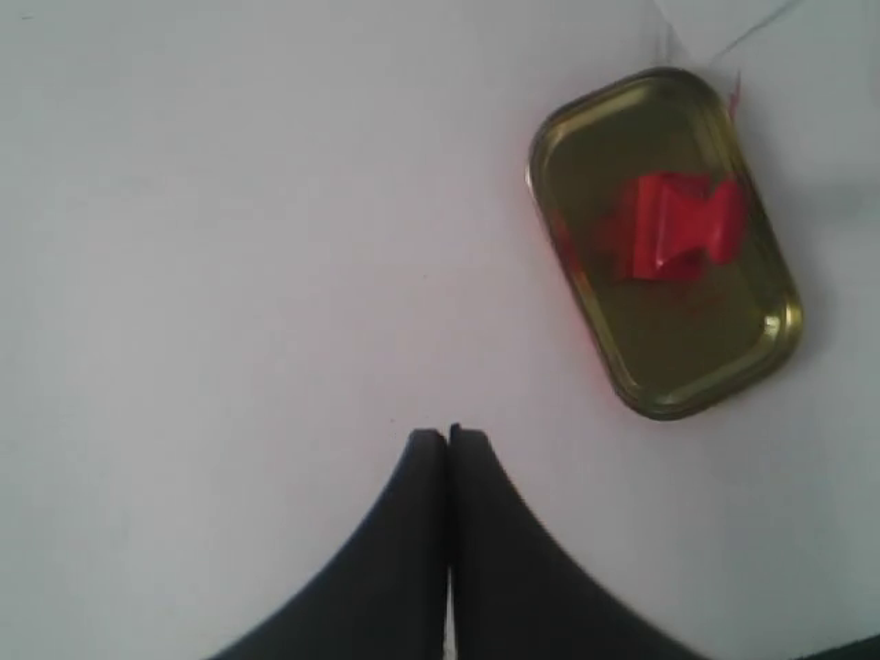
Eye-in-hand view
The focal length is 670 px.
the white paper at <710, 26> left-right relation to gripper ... Right.
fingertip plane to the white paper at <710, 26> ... 19.6 centimetres.
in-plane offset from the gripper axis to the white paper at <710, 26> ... Right 10.8 centimetres, up 7.8 centimetres.
